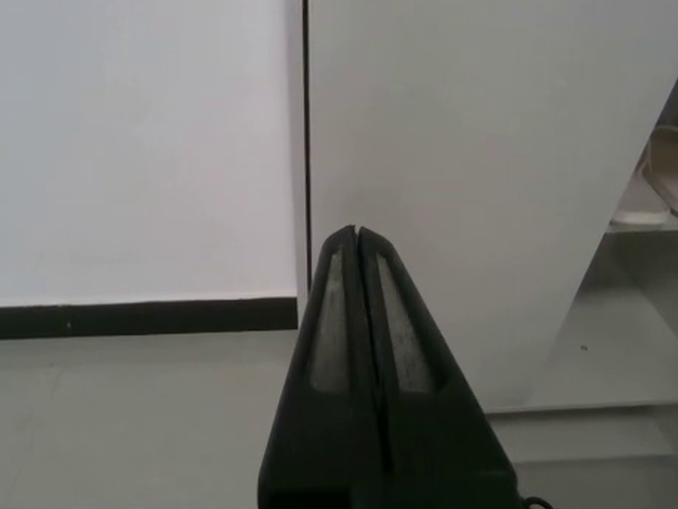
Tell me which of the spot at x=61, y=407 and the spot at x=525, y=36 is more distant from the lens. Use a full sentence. When the spot at x=61, y=407 and the spot at x=525, y=36 are compared by camera distance, the farther is the spot at x=61, y=407.
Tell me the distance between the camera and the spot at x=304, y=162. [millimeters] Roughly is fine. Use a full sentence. The camera is separated from the spot at x=304, y=162 by 304 mm.
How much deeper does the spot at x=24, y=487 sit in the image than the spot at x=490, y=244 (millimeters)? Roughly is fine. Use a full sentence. Measured from the camera, the spot at x=24, y=487 sits behind the spot at x=490, y=244 by 199 mm.
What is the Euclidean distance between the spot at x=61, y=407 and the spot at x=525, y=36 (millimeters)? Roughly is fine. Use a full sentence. Going straight from the spot at x=61, y=407 to the spot at x=525, y=36 covers 703 mm.
